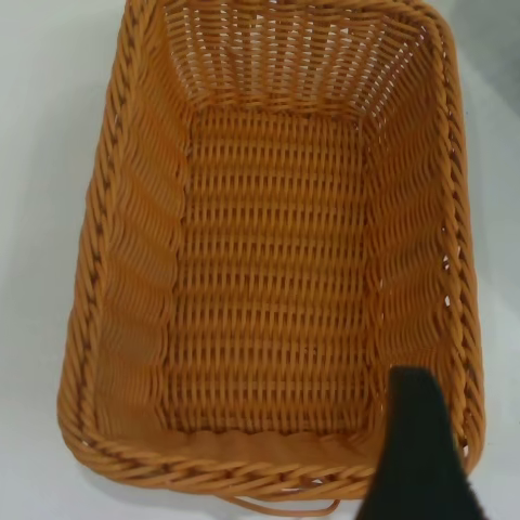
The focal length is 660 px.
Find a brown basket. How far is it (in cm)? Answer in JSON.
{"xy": [276, 249], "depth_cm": 42.5}
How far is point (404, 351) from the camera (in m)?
0.377
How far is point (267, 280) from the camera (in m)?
0.416
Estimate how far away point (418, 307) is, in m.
0.375
